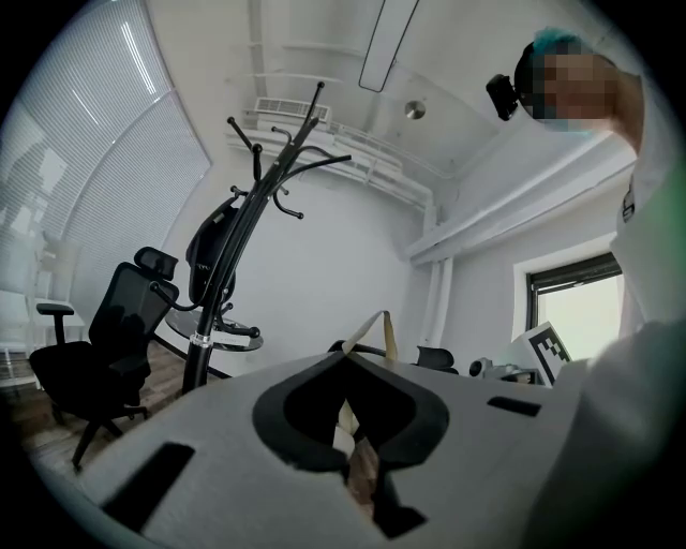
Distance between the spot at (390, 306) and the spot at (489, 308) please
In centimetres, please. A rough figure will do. approx 101 centimetres
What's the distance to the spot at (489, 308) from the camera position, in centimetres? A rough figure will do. Depth: 107 centimetres.
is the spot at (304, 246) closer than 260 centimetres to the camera Yes.
